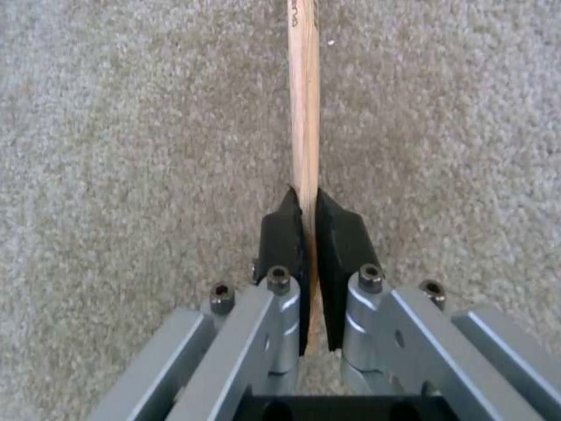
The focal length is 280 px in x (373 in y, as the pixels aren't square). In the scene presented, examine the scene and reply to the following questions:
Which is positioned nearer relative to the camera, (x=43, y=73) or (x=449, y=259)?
(x=449, y=259)

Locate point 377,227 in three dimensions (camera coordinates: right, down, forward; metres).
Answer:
(0.045, 0.006, 0.133)

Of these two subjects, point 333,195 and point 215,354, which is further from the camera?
point 333,195

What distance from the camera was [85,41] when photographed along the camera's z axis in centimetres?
16.6

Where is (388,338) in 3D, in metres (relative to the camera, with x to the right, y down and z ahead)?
(0.031, 0.028, 0.082)

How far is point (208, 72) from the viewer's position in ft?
0.511

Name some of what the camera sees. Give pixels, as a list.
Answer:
- wooden stick [305,117]

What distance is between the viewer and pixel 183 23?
163 millimetres

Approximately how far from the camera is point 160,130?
5.95 inches

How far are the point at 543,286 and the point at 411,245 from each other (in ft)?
0.188

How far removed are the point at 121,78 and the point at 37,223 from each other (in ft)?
0.238

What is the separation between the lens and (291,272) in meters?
0.094

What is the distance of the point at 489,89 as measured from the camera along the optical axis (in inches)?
5.60

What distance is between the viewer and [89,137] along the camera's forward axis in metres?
0.153

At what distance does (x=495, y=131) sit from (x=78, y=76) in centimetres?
22.5

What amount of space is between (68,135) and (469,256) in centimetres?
20.9

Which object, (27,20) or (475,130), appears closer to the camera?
(475,130)

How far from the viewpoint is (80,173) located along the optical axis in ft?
0.490
